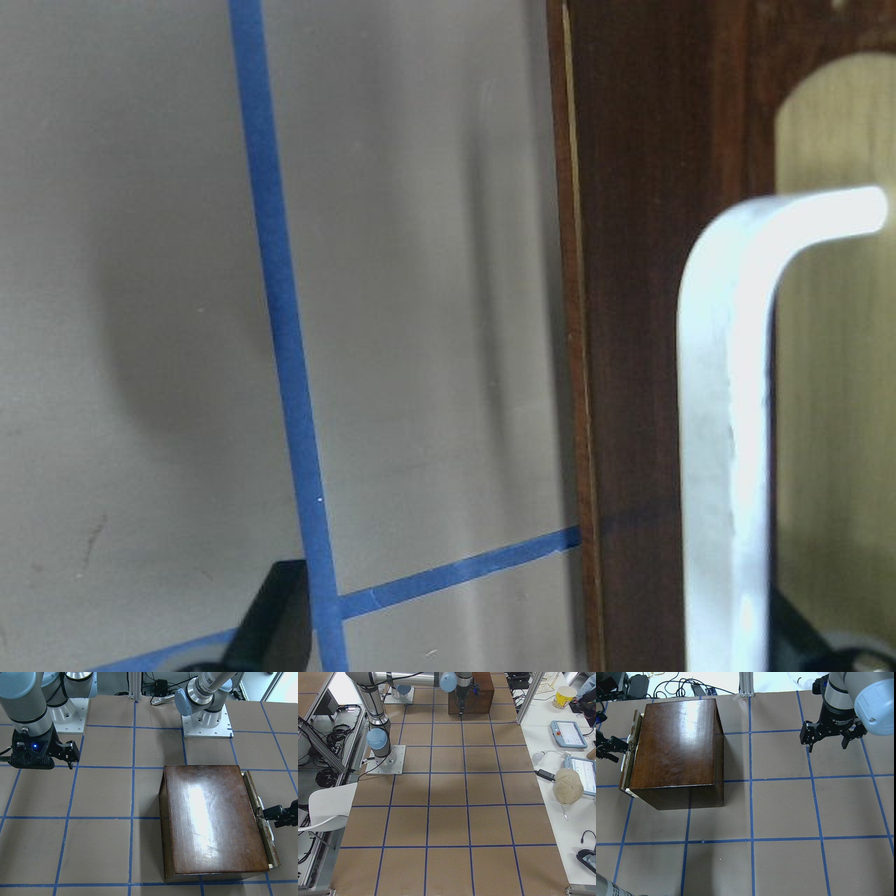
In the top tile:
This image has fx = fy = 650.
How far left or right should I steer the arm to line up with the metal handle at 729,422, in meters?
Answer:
right: 0.041
